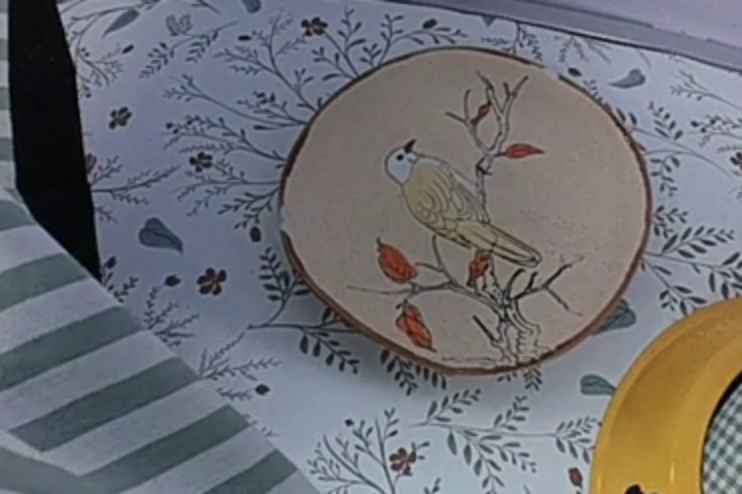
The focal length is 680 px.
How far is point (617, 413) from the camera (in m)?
0.316
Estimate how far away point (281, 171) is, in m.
0.403
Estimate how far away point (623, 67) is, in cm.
43.4
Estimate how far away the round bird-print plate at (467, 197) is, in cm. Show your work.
Real size ≈ 19.2 cm
Edges: (318, 116), (616, 300)
Apparent size = √((616 − 318)² + (300 − 116)²) = 350 px
Depth = focal length × real size ÷ apparent size = 680 × 19.2 ÷ 350 = 37.3 cm
